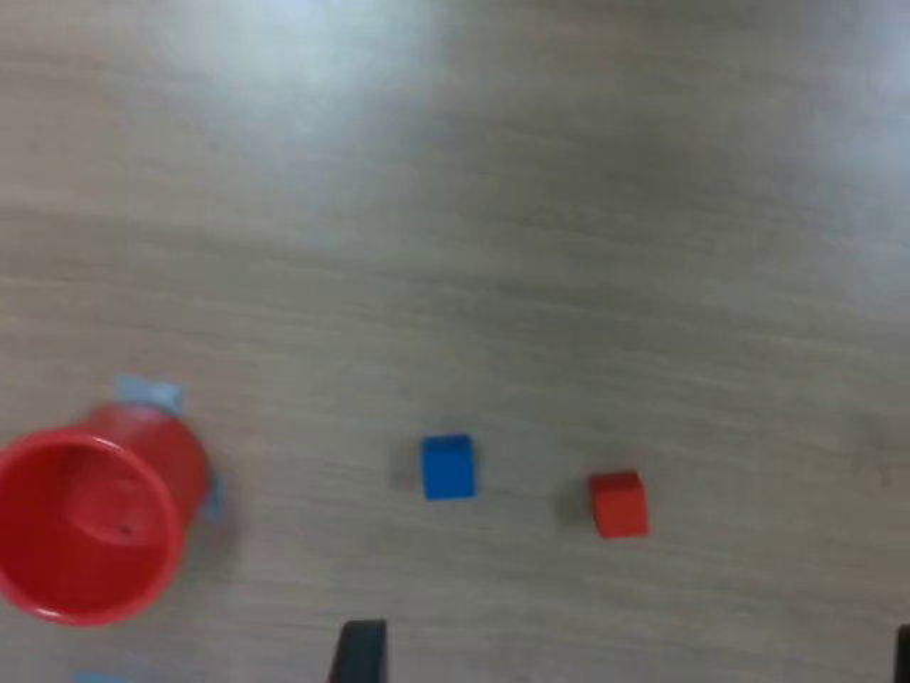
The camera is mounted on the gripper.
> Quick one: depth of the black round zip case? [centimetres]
not in view
> What width must the gripper clear to close on the blue cube? [centimetres]
2.7
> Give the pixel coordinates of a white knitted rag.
white knitted rag not visible
